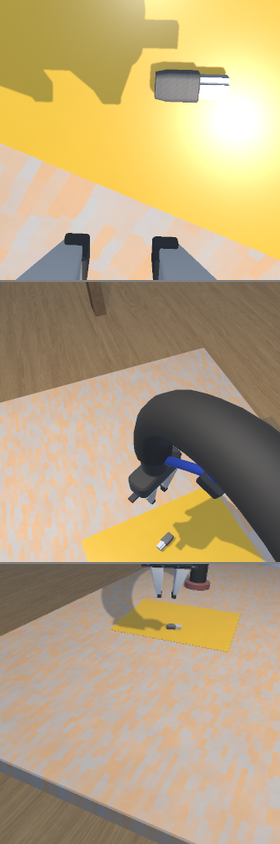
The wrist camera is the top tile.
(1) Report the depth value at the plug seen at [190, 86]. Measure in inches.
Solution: ~9.7 inches
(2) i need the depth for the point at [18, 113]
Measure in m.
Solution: ~0.264 metres
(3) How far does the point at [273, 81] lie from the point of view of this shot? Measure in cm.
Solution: ~25.8 centimetres
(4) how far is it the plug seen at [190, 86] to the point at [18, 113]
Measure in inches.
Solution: ~3.8 inches
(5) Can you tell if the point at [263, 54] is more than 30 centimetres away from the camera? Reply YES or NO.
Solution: NO
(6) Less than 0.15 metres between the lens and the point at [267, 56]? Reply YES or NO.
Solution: NO
